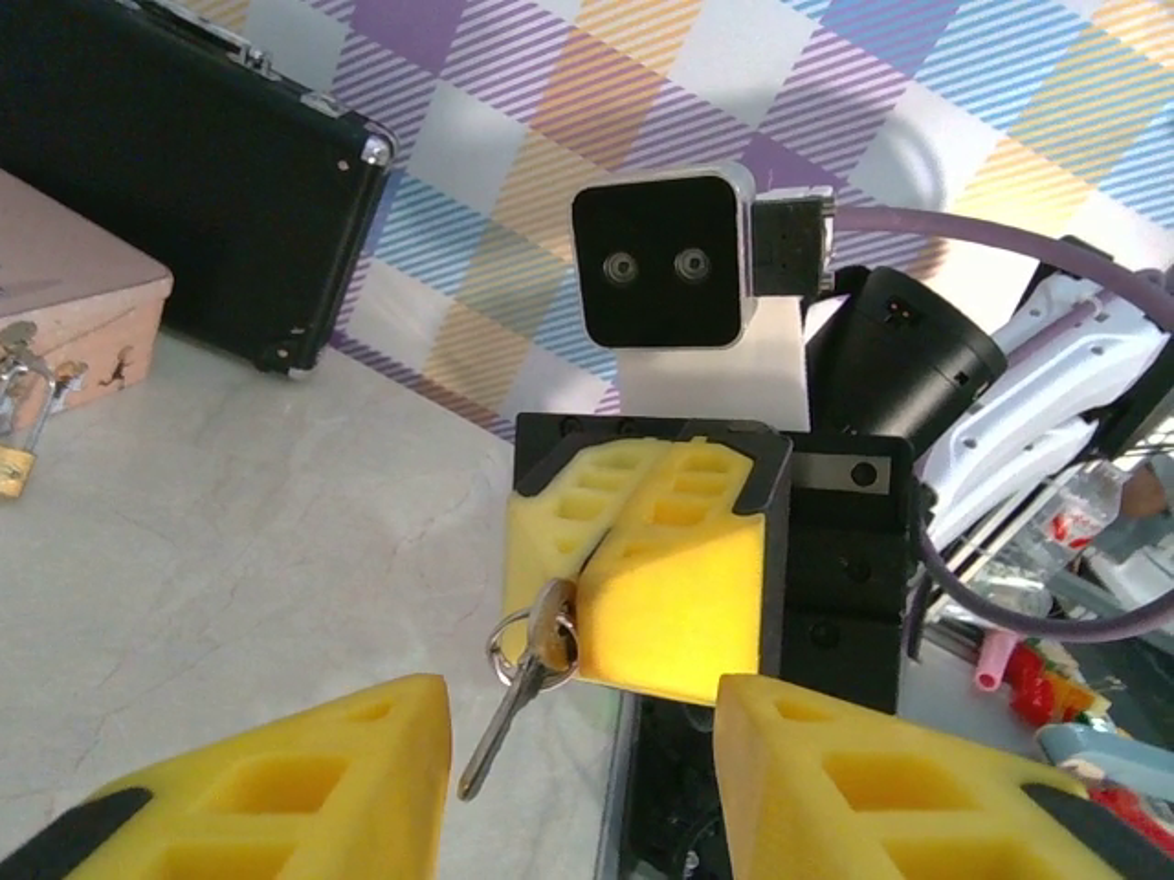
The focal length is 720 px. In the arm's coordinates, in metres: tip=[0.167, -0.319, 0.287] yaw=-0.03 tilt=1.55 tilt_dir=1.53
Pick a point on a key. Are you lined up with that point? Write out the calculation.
Key: pixel (543, 668)
Spot straight below the gripper: below the picture
Error right in the picture ≈ -0.003 m
Error up in the picture ≈ 0.017 m
Picture right, in the arm's axes = (cos(yaw), sin(yaw)) = (cos(-0.03), sin(-0.03)) = (1.000, -0.030)
Picture up, in the arm's axes = (-sin(yaw), cos(yaw)) = (0.030, 1.000)
Move = error right × picture right + error up × picture up = -0.003 × (1.000, -0.030) + 0.017 × (0.030, 1.000) = (-0.002, 0.017) m
New position = tip + move = (0.167, -0.319) + (-0.002, 0.017) = (0.165, -0.302) m
Distance to move = √((-0.002)² + 0.017²) = 0.017 m
Lined up (within 0.02 m)? 0.017 < 0.02, so yes
